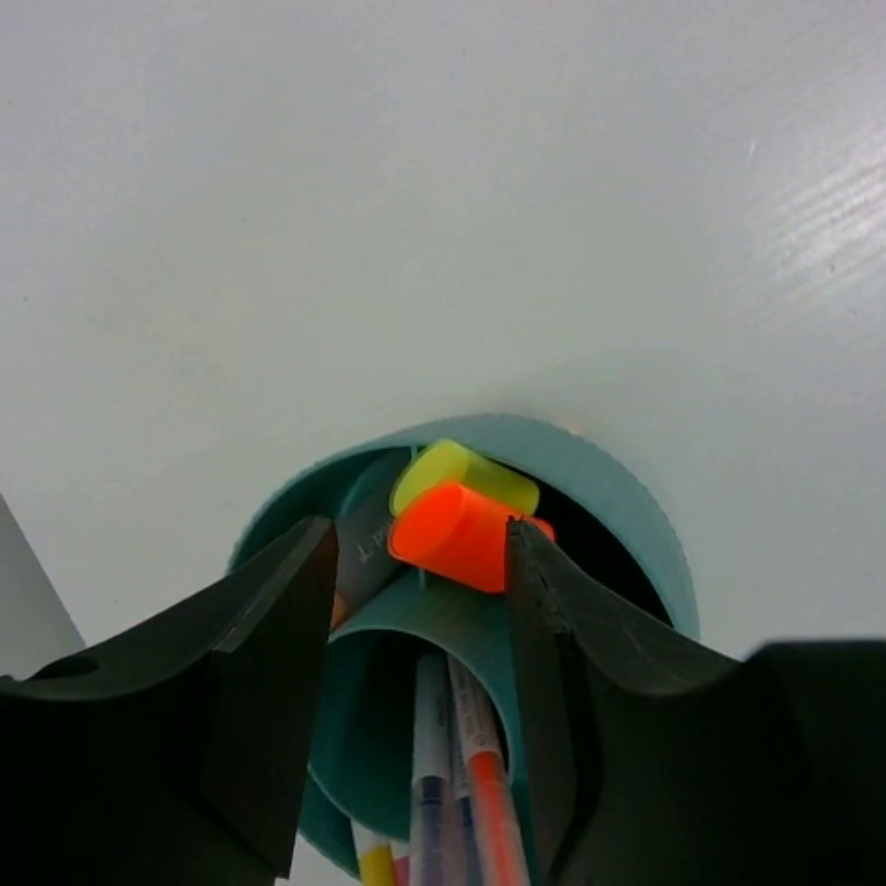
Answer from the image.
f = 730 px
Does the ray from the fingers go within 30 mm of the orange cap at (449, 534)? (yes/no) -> Yes
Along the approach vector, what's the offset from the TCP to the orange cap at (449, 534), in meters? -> In the pointing direction, the distance still to close between the jaws and the orange cap at (449, 534) is 0.008 m.
